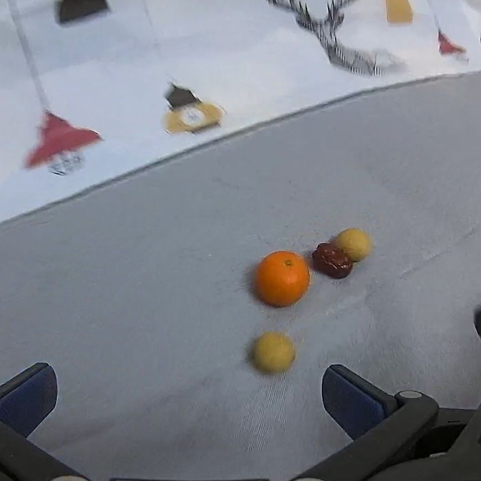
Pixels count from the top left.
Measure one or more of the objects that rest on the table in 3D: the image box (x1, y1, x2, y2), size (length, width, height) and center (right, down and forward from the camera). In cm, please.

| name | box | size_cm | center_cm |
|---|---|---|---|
| round yellow fruit | [252, 332, 296, 374] | [2.5, 2.2, 1.6] | [2.2, 7.1, 25.0] |

